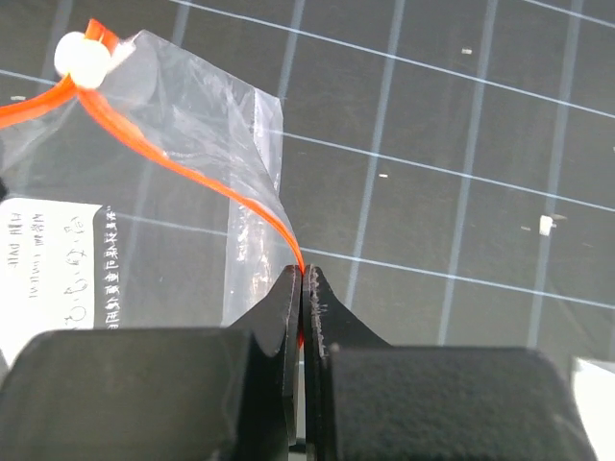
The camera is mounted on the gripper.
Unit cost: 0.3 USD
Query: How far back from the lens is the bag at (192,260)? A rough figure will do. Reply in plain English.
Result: Roughly 35 centimeters from the viewpoint.
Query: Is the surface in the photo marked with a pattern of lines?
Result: Yes, the dark surface is marked with a grid of pale lines.
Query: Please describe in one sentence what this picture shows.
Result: A black gripper is holding a clear plastic bag with an orange strip along its edge above a dark surface marked with pale grid lines.
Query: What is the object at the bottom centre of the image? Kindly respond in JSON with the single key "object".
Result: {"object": "black gripper"}
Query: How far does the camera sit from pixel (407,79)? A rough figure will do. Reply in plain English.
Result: Approximately 40 centimeters.
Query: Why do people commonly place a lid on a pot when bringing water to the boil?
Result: A lid traps heat and steam, so the water boils sooner.
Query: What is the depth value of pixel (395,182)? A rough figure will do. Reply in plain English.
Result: Roughly 39 centimeters.
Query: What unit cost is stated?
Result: 0.3 USD
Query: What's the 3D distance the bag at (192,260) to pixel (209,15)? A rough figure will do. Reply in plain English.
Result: Roughly 24 centimeters in a straight line.
